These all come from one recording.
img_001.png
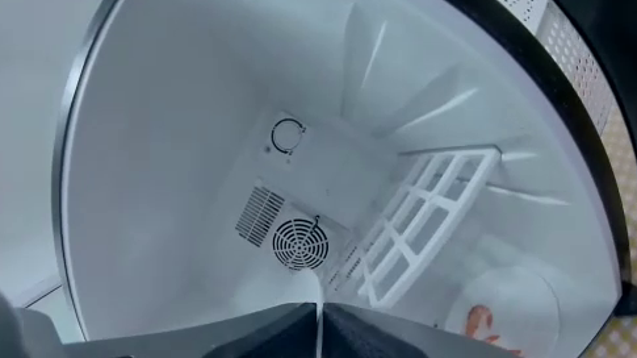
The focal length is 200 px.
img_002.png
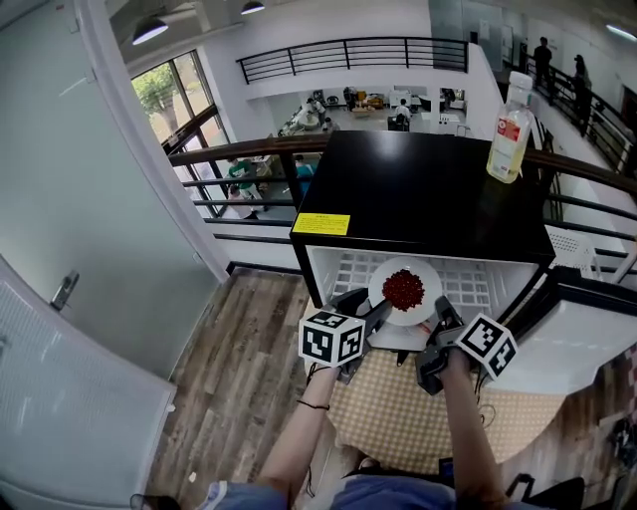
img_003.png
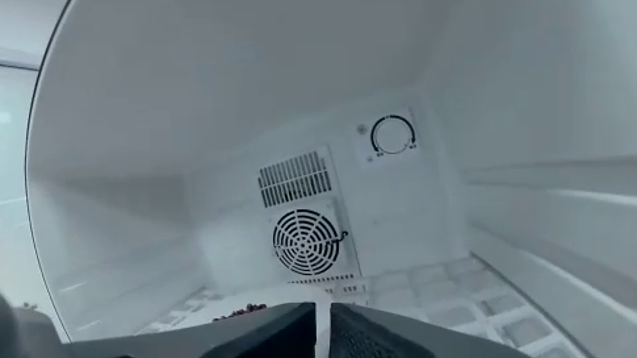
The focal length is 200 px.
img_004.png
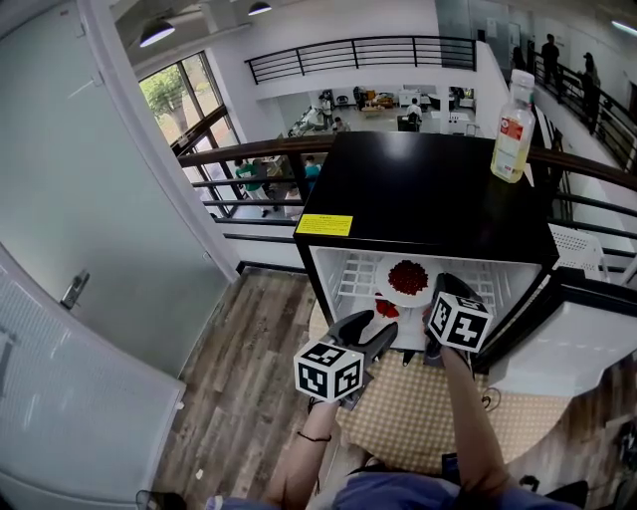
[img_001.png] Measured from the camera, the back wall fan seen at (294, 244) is 27.8 cm away.
